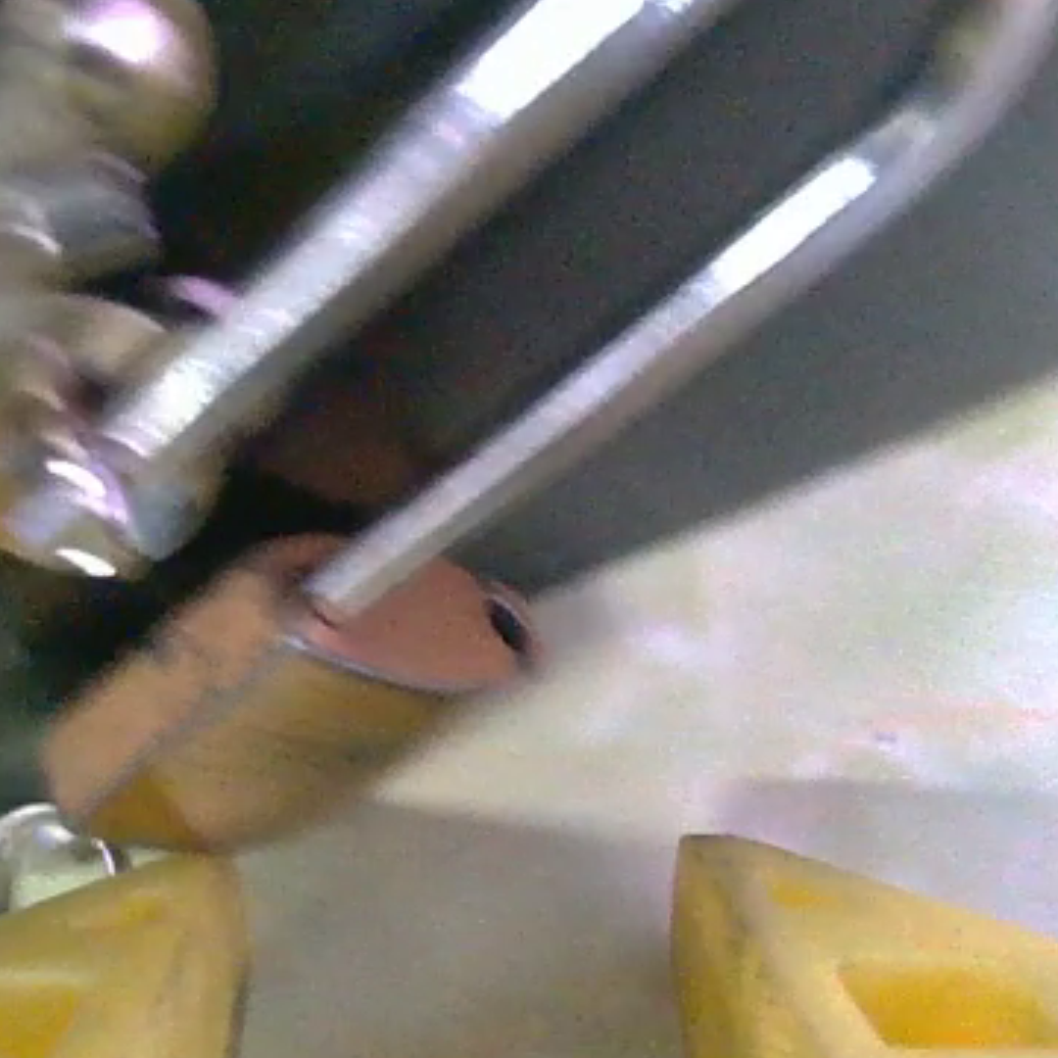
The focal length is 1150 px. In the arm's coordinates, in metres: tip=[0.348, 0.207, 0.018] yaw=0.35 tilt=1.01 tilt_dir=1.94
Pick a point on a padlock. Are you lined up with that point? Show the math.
Padlock: pixel (280, 700)
Going straight down, the gripper lands at: (464, 916)
Offset right in the image ≈ -0.011 m
Offset up in the image ≈ 0.008 m
Image right, in the arm's axes = (cos(yaw), sin(yaw)) = (cos(0.35), sin(0.35)) = (0.939, 0.343)
Image up, in the arm's axes = (-sin(yaw), cos(yaw)) = (-0.343, 0.939)
Move = offset right × image right + offset up × image up = -0.011 × (0.939, 0.343) + 0.008 × (-0.343, 0.939) = (-0.013, 0.004) m
New position = tip + move = (0.348, 0.207) + (-0.013, 0.004) = (0.335, 0.211) m
Distance to move = √((-0.013)² + 0.004²) = 0.014 m
Lined up (within 0.02 m)? 0.014 < 0.02, so yes
